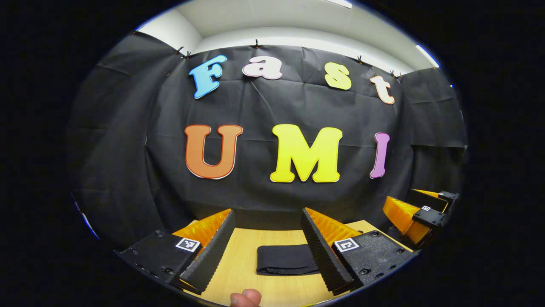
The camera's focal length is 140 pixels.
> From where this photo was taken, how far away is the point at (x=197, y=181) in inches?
22.6 inches, roughly.
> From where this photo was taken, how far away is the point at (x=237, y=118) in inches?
Roughly 22.9 inches from the viewpoint.
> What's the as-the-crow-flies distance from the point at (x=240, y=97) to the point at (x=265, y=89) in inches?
Close to 4.9 inches.
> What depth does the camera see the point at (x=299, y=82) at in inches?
Close to 23.1 inches.
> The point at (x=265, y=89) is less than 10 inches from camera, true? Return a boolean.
False
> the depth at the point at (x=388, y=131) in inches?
Maybe 22.5 inches.
